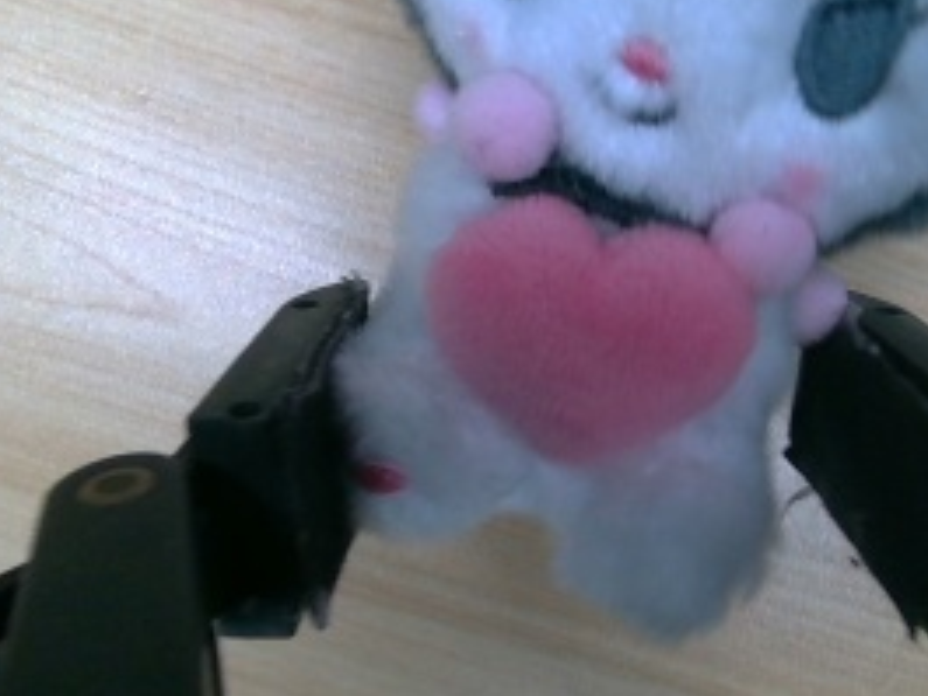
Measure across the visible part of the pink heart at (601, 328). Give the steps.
True size ≈ 2.5 cm
Edge pixels: (490, 217), (688, 415)
Size in the image = √((688 − 490)² + (415 − 217)²) = 280 px
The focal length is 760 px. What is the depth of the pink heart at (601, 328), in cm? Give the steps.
Depth = focal length × true size / size in the image = 760 × 2.5 / 280 = 6.8 cm
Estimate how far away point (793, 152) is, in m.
0.063
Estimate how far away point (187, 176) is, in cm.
12.0
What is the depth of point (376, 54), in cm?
11.3
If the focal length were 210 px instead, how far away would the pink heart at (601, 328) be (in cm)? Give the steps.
Depth = focal length × true size / size in the image = 210 × 2.5 / 280 = 1.9 cm
